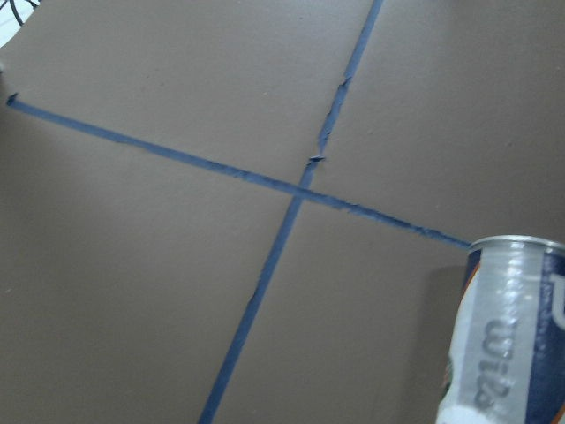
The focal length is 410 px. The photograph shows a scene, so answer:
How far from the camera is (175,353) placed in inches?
13.02

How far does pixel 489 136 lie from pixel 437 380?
223 millimetres

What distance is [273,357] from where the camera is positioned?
323 mm

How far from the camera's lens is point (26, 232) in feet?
1.260

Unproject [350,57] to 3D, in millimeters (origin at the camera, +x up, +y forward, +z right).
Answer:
(164, 431, 70)

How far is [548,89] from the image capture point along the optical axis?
0.394 meters

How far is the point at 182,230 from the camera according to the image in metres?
0.372

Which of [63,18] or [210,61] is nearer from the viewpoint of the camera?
[210,61]

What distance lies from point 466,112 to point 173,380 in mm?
354

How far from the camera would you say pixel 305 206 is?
0.370 metres

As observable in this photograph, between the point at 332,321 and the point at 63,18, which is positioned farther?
the point at 63,18

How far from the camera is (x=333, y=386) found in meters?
0.311

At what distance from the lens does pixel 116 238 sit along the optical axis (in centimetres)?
37.4

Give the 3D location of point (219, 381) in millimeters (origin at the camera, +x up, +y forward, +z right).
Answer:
(-130, 320, -49)

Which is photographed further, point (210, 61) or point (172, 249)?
point (210, 61)

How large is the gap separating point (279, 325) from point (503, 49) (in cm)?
35.5

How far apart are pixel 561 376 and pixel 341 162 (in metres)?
0.230

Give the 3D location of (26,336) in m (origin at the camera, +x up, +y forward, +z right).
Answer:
(-0.104, 0.346, -0.217)

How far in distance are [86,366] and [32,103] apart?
29.1 cm

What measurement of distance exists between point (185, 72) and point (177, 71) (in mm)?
11

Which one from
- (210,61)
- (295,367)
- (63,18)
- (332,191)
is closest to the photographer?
(295,367)

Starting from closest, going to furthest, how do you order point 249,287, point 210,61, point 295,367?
point 295,367
point 249,287
point 210,61

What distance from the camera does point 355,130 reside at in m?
0.396
